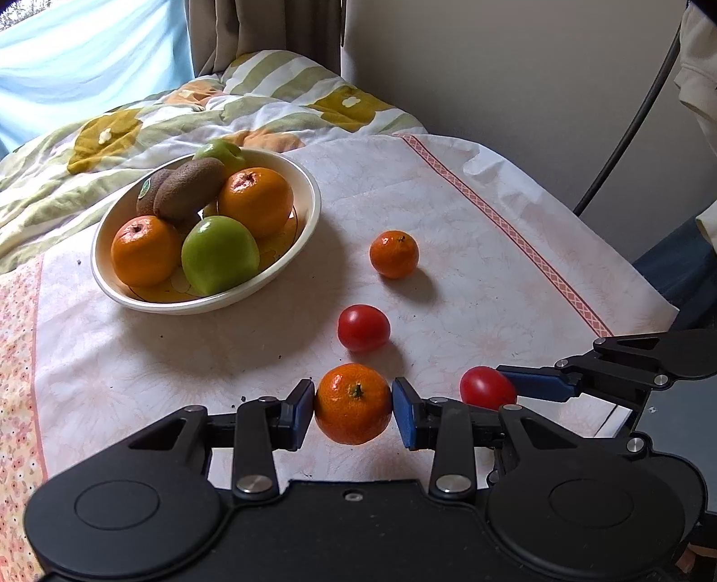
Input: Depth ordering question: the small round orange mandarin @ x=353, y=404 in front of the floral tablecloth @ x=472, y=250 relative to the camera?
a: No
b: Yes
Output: b
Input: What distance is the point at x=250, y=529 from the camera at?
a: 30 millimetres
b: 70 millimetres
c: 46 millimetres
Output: c
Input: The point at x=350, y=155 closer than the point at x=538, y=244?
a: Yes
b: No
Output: b
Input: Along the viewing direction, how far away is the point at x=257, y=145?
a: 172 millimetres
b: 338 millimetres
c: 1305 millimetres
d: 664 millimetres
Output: d
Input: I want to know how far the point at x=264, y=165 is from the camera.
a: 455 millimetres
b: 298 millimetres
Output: b
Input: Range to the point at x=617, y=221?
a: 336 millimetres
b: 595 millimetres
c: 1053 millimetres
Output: b
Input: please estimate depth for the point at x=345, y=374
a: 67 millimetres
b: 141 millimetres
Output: b
